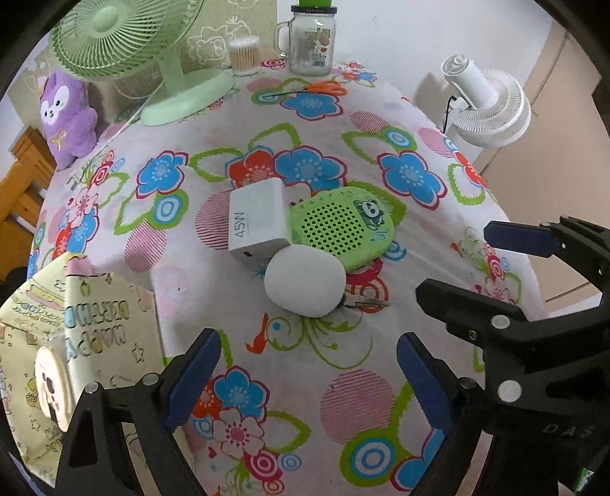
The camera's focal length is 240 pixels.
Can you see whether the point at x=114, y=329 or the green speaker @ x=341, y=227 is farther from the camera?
The green speaker @ x=341, y=227.
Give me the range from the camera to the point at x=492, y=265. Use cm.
19.1 cm.
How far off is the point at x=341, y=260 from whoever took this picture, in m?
0.180 m.
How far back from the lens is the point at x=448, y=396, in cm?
6.2 cm.
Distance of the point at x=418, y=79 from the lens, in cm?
48.0 cm.
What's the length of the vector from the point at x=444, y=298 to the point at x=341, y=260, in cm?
9.9 cm.
